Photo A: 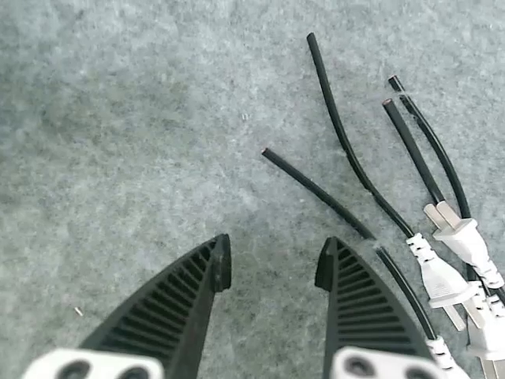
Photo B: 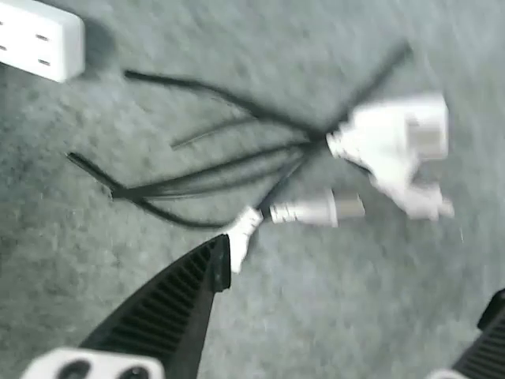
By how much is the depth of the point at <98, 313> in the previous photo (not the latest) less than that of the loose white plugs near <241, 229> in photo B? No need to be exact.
7 cm
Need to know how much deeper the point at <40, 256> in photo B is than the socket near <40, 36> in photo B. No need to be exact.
4 cm
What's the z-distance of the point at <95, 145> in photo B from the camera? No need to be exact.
20 cm
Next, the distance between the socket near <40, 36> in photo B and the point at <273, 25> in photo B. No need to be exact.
12 cm
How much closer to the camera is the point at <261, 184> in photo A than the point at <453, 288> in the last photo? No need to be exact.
6 cm
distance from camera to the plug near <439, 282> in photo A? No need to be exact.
18 cm
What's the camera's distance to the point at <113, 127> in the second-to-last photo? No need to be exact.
16 cm
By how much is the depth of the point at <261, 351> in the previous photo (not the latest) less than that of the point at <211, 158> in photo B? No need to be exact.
4 cm
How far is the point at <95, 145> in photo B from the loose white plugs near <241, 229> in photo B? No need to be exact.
9 cm
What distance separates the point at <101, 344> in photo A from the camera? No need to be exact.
8 cm
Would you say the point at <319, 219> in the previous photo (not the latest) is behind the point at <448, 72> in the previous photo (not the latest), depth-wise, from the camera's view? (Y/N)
N
